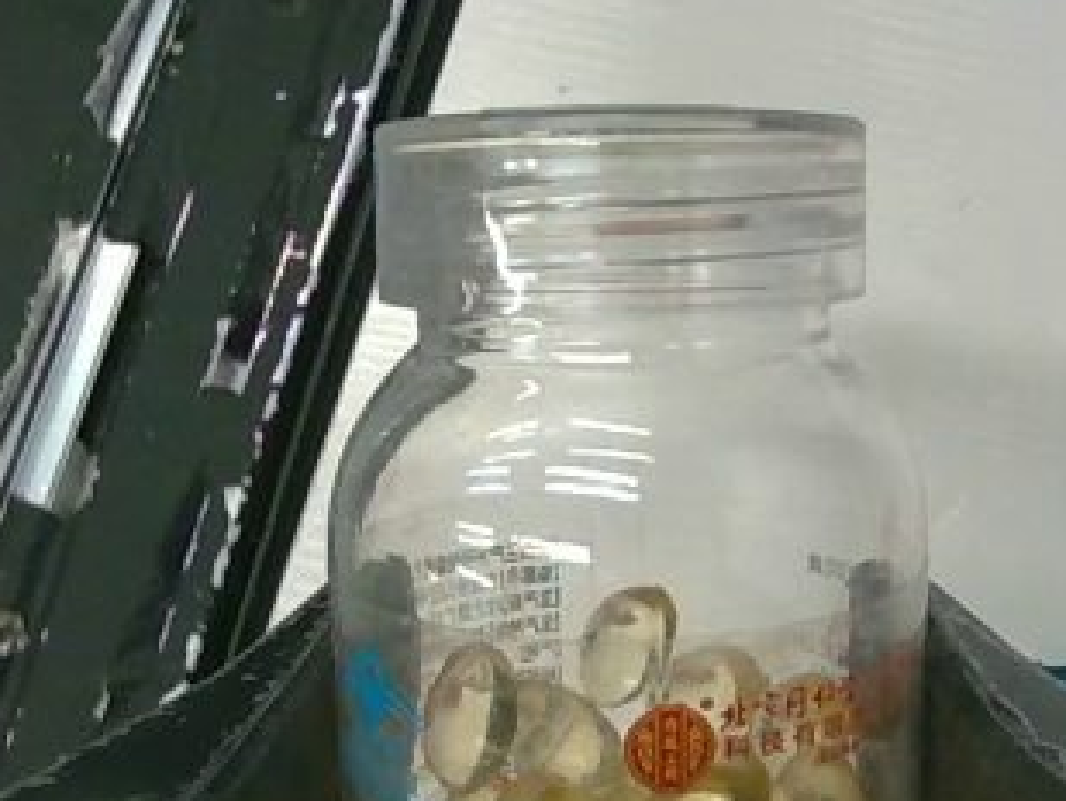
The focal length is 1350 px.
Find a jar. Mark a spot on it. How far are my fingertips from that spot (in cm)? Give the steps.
Where the fingertips would meet: pixel (639, 588), depth: about 14.9 cm
Jar: pixel (629, 502), depth: about 9.3 cm
Ahead = object depth - fingertip depth = 9.3 - 14.9 = -5.6 cm
Right of the fingertips: about 0.0 cm
Down from the fingertips: about -1.2 cm
Distance = sqrt(ahead^2 + right^2 + down^2) = sqrt((-5.6)^2 + 0.0^2 + (-1.2)^2) = 5.7 cm
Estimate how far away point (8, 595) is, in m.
0.323
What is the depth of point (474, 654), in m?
0.096
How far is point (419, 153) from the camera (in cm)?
9.8
